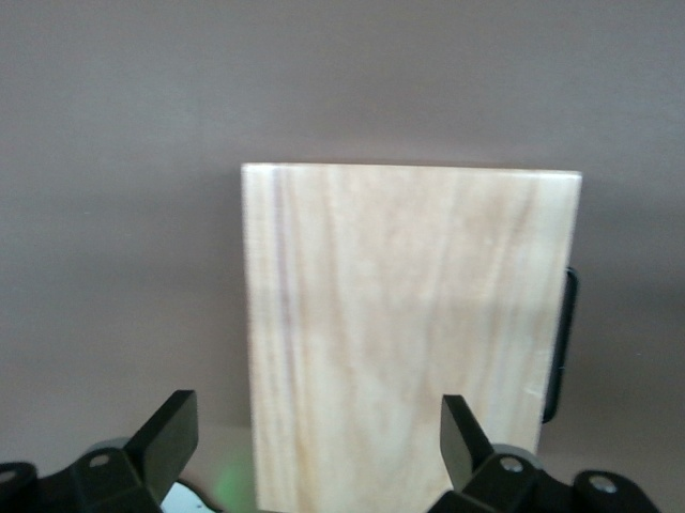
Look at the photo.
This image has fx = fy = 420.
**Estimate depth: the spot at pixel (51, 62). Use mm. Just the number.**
538

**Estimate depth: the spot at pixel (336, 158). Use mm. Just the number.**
528

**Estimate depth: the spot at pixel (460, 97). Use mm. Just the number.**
496

